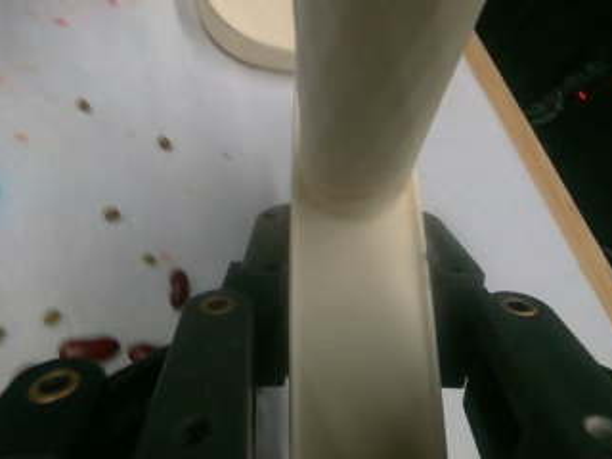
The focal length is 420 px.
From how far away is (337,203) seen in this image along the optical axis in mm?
89

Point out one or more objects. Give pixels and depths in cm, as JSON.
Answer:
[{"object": "brush handle", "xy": [362, 316], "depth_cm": 7.8}]

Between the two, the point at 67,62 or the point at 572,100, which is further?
the point at 572,100

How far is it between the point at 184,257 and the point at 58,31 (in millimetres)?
122

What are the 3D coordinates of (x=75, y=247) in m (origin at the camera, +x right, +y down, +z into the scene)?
(-0.085, 0.007, 0.154)

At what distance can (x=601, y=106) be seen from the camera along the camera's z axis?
1.505 meters

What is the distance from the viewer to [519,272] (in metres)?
0.282

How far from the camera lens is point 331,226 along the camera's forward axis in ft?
0.287

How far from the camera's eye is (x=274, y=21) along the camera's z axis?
0.270 meters

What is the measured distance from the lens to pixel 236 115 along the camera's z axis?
0.725ft

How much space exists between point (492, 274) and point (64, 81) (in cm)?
25.9

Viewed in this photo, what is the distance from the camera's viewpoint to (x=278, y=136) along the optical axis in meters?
0.229

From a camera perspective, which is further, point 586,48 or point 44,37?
point 586,48

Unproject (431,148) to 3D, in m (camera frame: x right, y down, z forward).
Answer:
(0.090, -0.058, 0.297)

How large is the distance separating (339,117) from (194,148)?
144 millimetres

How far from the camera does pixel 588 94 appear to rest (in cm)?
155.8

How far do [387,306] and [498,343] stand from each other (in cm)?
2.1
